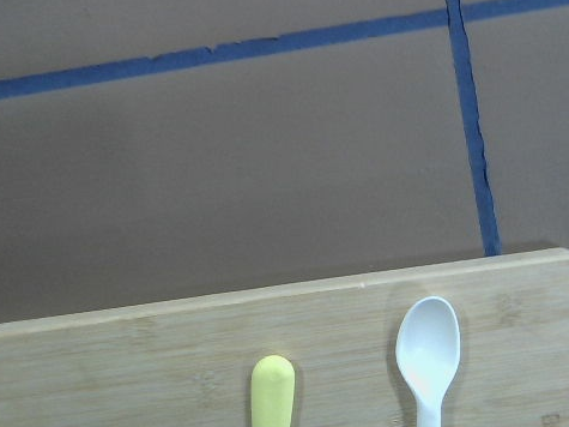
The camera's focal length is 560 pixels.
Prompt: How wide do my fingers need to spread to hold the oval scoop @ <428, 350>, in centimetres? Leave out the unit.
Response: 3.4

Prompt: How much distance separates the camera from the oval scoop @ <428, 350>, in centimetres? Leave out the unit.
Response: 28.9

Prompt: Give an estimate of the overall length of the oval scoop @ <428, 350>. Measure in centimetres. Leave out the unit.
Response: 5.0

